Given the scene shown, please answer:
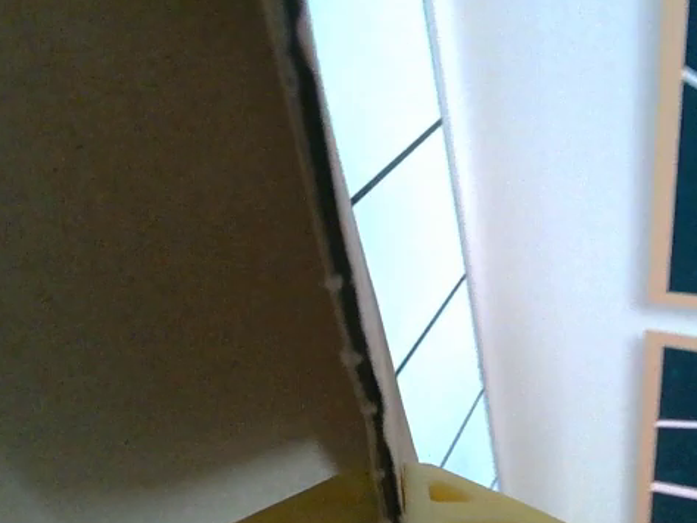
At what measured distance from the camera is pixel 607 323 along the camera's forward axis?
1.226 ft

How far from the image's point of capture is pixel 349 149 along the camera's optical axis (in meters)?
0.246

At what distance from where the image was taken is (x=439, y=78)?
30.8 centimetres

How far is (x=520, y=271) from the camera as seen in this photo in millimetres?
386

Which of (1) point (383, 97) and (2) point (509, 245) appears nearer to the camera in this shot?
(1) point (383, 97)

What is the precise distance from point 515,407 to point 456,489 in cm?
40.2

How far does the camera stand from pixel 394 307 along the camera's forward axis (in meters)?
0.291

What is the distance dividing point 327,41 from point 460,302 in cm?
18.8

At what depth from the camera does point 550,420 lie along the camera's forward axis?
0.448 meters

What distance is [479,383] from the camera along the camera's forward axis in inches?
15.92

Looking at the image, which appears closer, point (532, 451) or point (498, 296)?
point (498, 296)

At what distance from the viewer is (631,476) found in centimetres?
43.8

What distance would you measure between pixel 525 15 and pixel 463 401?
23.5 centimetres

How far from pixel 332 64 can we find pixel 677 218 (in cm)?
21.5

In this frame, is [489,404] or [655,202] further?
[489,404]

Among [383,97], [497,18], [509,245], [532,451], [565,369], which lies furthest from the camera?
[532,451]

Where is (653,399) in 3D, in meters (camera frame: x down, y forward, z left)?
(0.096, 0.389, -0.212)

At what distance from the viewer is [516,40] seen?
0.308 metres

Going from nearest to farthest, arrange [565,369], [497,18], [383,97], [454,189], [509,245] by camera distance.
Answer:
[383,97], [497,18], [454,189], [509,245], [565,369]

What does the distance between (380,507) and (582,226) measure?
1.016ft

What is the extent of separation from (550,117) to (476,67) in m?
0.050

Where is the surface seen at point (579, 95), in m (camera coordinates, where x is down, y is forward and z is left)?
(-0.089, 0.307, -0.123)

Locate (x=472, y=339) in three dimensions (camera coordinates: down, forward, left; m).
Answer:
(0.052, 0.382, -0.082)
